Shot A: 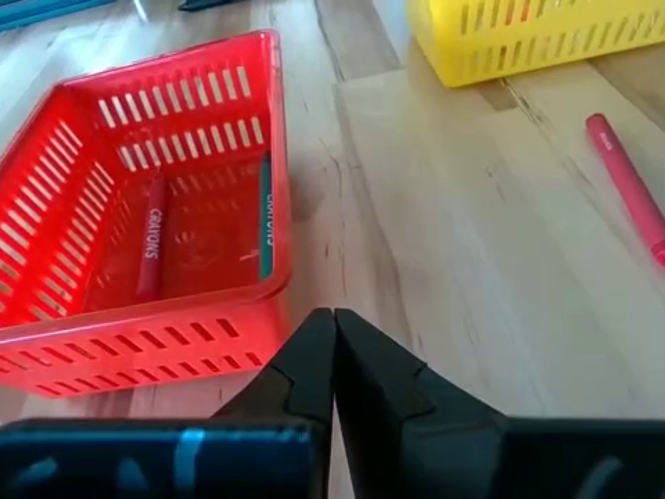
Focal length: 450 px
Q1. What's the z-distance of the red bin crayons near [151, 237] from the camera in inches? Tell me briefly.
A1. Around 7.7 inches.

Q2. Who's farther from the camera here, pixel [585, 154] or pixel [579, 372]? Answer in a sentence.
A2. Pixel [585, 154] sits farther back.

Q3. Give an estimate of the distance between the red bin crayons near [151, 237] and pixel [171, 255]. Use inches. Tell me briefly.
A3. 0.6 inches or so.

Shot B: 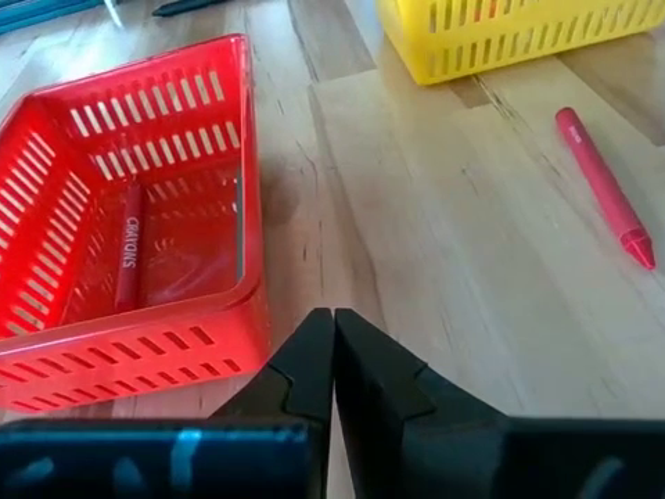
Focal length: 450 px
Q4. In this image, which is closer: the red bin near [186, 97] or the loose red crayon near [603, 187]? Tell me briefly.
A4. The loose red crayon, it seems.

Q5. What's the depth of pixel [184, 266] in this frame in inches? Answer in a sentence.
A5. The camera is 7.2 inches from pixel [184, 266].

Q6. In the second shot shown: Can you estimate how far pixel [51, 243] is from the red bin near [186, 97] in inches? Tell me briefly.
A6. About 3.6 inches.

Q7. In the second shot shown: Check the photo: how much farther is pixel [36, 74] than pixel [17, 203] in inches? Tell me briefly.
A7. Roughly 8.0 inches farther from the camera.

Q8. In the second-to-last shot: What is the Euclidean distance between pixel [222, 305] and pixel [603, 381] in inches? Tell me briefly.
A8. Close to 4.3 inches.

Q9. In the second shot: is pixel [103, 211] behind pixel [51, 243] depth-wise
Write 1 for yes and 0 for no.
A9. 1

